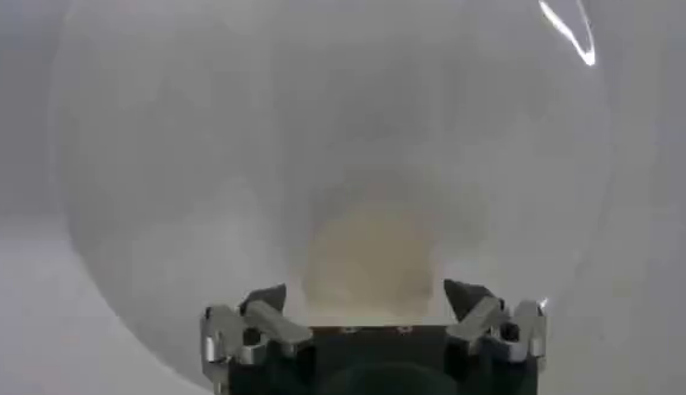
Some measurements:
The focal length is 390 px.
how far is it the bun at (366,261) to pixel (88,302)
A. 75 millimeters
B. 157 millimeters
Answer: B
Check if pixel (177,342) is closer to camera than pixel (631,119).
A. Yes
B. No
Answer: A
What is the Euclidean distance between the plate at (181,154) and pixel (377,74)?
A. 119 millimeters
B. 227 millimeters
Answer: A
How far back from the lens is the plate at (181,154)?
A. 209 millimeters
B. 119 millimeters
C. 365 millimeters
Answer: A
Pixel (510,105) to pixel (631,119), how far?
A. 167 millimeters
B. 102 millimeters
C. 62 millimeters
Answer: B
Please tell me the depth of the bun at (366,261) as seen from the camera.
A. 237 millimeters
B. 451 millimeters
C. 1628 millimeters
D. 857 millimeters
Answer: A
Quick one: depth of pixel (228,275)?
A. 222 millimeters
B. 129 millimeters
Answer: A
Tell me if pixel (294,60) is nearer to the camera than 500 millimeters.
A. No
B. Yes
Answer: B
